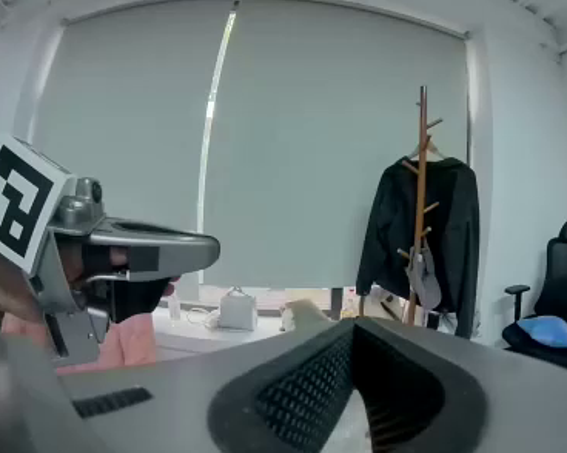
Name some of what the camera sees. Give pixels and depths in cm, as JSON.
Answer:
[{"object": "stand", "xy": [422, 153], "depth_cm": 88.9}]

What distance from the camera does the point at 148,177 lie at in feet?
5.193

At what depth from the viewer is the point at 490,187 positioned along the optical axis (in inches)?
44.43

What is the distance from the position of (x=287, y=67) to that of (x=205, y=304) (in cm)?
175.0

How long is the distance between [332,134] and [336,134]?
0.031 meters

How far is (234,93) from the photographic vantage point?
1473 mm

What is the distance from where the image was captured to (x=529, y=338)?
81.4 cm

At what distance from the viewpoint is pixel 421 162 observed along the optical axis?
0.900 metres

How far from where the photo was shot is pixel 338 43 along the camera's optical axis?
4.479ft

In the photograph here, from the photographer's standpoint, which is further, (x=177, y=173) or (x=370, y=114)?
(x=177, y=173)

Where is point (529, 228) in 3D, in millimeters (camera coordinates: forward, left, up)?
(1101, -1779, -53)

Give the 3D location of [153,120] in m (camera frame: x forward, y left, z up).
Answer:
(1.546, 0.947, 0.705)

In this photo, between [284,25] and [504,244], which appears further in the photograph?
[284,25]

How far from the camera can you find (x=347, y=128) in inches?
56.06

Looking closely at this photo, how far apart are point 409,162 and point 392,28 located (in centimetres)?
128.7

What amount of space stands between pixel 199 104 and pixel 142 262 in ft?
5.420

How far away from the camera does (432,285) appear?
0.859 meters
